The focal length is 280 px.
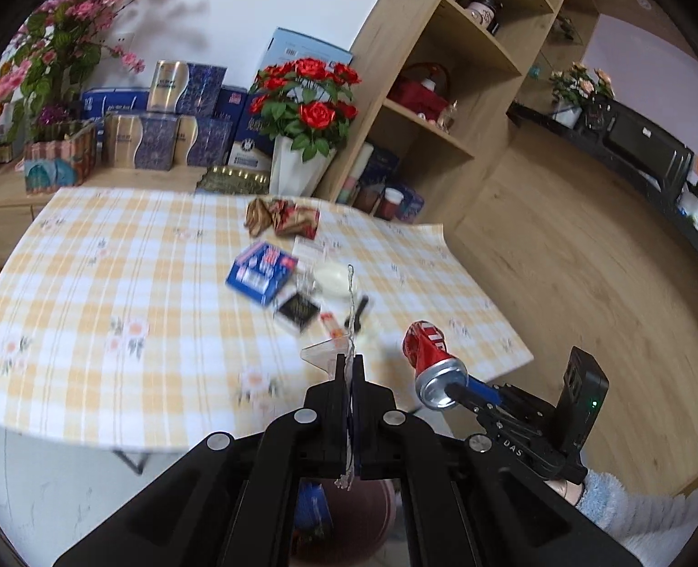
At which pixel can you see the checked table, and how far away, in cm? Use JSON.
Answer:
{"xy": [122, 283], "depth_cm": 31.4}

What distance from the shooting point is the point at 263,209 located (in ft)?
1.741

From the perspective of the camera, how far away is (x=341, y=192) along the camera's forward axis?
0.810m

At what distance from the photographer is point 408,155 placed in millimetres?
1100

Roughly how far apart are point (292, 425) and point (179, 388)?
27.0cm

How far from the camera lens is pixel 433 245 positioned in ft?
3.080

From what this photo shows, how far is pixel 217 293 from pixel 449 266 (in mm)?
702

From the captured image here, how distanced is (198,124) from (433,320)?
32.72 inches

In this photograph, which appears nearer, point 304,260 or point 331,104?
point 304,260

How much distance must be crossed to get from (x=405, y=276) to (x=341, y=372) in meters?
0.588

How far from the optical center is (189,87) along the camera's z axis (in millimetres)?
539

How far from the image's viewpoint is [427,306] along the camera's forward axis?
2.021 feet

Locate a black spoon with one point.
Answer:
[358, 313]

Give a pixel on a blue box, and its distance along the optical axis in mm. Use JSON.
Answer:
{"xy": [261, 271], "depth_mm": 408}

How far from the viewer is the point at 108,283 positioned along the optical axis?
0.299m

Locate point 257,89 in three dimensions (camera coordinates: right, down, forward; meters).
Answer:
(-0.261, -0.557, 0.632)

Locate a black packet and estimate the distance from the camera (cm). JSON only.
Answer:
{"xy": [300, 308], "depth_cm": 41.3}

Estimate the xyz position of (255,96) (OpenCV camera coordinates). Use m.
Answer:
(-0.285, -0.577, 0.689)

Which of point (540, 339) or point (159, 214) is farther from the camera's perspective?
point (540, 339)

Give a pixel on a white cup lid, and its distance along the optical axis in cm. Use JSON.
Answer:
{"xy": [334, 276], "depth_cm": 51.9}

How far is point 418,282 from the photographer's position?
0.679 metres

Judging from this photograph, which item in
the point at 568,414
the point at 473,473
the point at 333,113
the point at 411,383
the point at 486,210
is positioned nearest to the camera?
the point at 473,473
